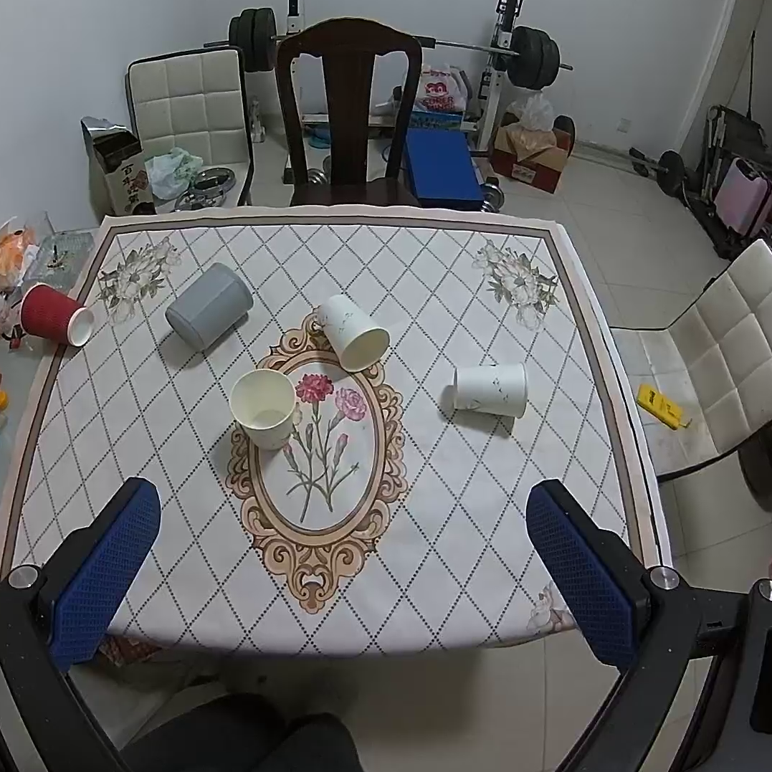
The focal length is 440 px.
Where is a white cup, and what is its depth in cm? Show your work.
Pixel: (359, 342)
Opposite edges: (335, 295), (373, 364)
Size in the image = sqrt((373 - 335)^2 + (364 - 295)^2) = 79 px
Real size: about 10.5 cm
Distance = focal length * real size / size in the image = 440 * 10.5 / 79 = 58.5 cm
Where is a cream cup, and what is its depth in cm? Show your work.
Pixel: (498, 391)
Opposite edges: (491, 365), (491, 413)
Size in the image = 413 - 365 = 48 px
Real size: about 5.9 cm
Distance = focal length * real size / size in the image = 440 * 5.9 / 48 = 54.1 cm
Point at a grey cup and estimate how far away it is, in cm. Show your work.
Pixel: (216, 300)
Opposite edges: (180, 335), (240, 278)
Size in the image = sqrt((240 - 180)^2 + (335 - 278)^2) = 83 px
Real size: about 11.2 cm
Distance = focal length * real size / size in the image = 440 * 11.2 / 83 = 59.4 cm
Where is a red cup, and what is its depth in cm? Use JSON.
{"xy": [52, 317], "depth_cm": 56.0}
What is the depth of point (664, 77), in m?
1.77
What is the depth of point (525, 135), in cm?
185.4
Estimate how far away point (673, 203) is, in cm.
217.2
